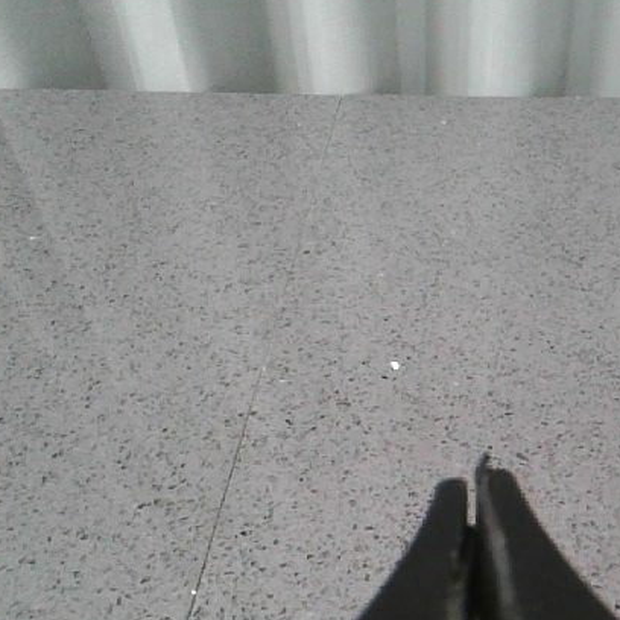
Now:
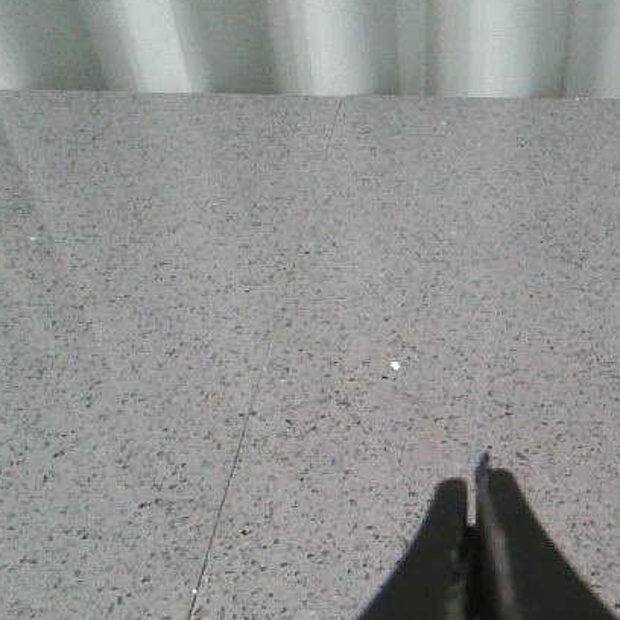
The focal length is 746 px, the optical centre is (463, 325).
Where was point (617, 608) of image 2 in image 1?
[618, 609]
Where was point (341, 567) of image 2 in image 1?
[340, 568]
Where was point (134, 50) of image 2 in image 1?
[133, 49]
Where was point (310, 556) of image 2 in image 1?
[310, 557]
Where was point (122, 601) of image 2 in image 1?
[121, 601]
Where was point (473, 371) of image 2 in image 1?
[473, 371]
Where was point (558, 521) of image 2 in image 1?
[558, 522]
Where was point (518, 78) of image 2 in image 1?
[519, 76]
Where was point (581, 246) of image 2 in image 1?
[581, 246]
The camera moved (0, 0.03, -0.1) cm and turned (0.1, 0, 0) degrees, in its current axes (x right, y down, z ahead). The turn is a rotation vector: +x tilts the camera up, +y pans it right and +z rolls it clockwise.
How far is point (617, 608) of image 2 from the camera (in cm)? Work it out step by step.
In image 1: (618, 609)
Lens distortion: small
Without the rotation = (618, 609) rotated by (-0.1, 0, 0) degrees = (618, 610)
Shift in y = 610 - 608 = 2 px, too small to triangulate
Estimated depth ≈ 27.5 cm
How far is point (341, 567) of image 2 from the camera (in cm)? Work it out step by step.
In image 1: (340, 568)
Lens distortion: small
Without the rotation = (340, 568) rotated by (-0.1, 0, 0) degrees = (340, 569)
Shift in y = 569 - 567 = 2 px, too small to triangulate
Estimated depth ≈ 28.5 cm
